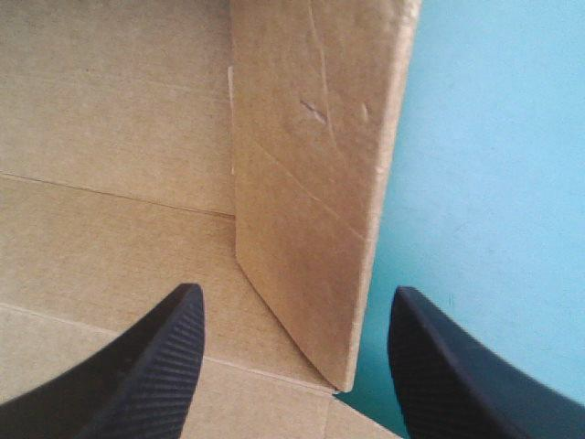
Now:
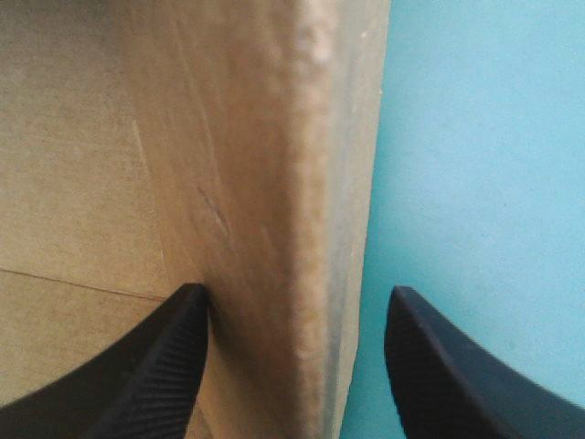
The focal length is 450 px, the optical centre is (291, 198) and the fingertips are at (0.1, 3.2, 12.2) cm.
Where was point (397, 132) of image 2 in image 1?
[416, 92]
